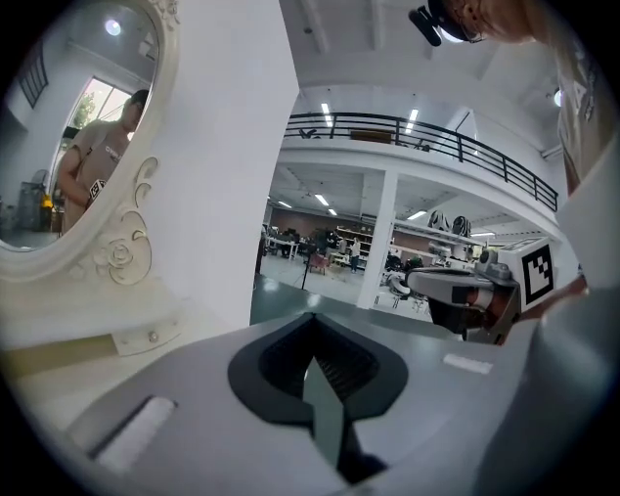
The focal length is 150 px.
range to the point at column 263, row 165:
25.2 inches.
the point at column 245, row 157 depth (from camera):
20.4 inches.
measured depth of the point at column 320, row 124:
96.9 inches.
the point at column 368, row 137 camera range:
88.6 inches.
camera-to-point at column 245, row 274 distance:
28.2 inches.
d(the point at column 320, row 124, the point at column 221, row 259):
127.9 inches.
line length the point at column 245, row 274 to the point at column 245, row 157:
21.4 inches.
camera-to-point at column 221, row 259 distance:
21.1 inches.
